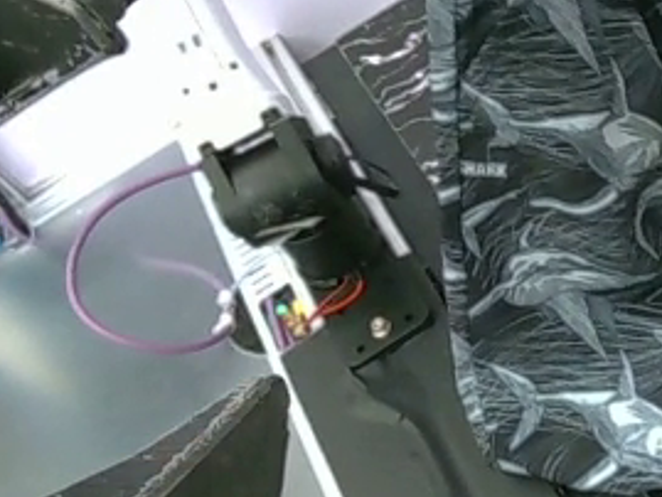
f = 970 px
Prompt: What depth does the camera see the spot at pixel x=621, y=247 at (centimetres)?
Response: 44.9 centimetres, roughly.

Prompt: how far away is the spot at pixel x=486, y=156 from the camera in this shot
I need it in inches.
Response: I'd estimate 17.4 inches.

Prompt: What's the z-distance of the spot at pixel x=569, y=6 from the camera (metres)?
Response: About 0.379 metres.

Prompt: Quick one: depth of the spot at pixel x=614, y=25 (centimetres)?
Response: 38.2 centimetres.

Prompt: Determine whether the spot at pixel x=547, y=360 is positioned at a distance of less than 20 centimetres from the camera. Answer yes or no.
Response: no

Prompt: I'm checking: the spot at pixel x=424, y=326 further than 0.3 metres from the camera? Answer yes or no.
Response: yes

